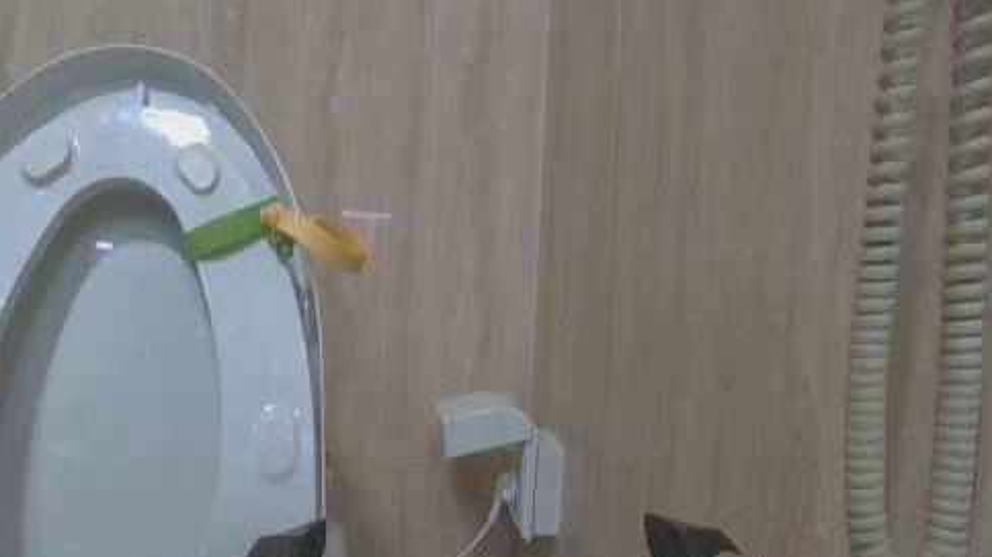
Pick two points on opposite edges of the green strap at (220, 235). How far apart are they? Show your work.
Actual size ≈ 7.1 cm
Edges: (184, 250), (260, 220)
Size in the image = √((260 − 184)² + (250 − 220)²) = 82 px
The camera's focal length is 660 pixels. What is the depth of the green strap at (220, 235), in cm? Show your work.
Depth = focal length × actual size / size in the image = 660 × 7.1 / 82 = 57.1 cm
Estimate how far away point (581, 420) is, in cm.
79.6
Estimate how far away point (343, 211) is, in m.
0.92
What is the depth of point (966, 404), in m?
0.29
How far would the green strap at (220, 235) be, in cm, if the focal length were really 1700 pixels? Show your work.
Depth = focal length × actual size / size in the image = 1700 × 7.1 / 82 = 147.2 cm
